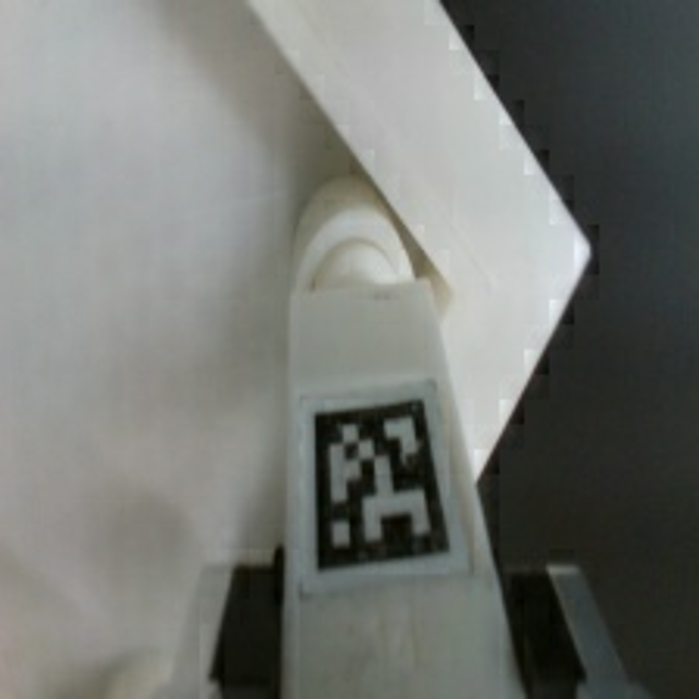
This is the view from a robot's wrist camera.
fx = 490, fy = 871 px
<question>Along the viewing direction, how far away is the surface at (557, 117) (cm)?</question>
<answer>Approx. 15.2 cm.</answer>
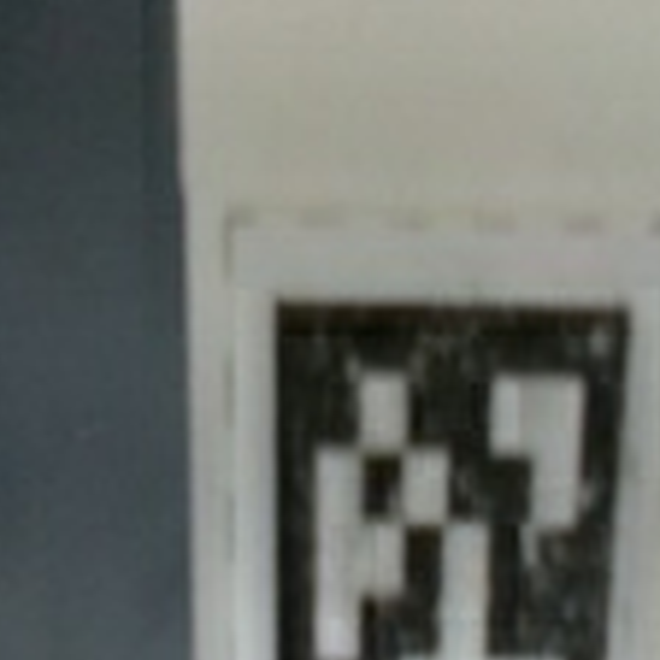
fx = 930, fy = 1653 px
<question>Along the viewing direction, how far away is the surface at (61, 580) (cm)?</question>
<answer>Approx. 14.4 cm.</answer>
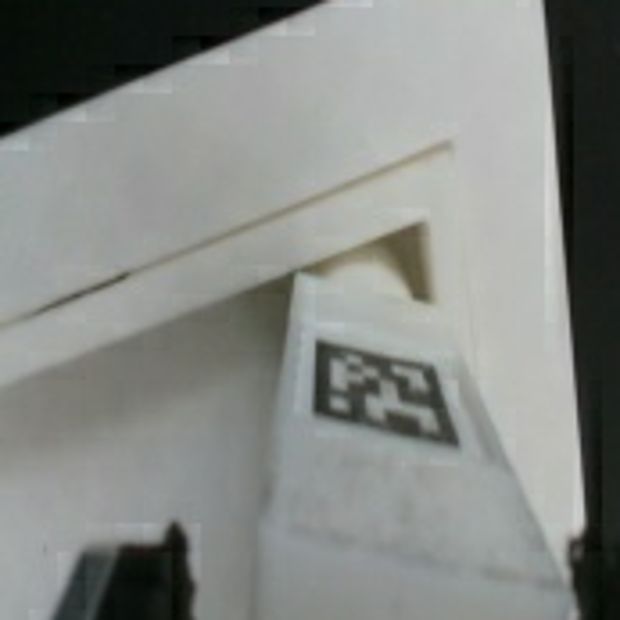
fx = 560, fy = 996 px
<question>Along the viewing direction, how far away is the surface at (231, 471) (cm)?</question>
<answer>Approx. 15.4 cm.</answer>
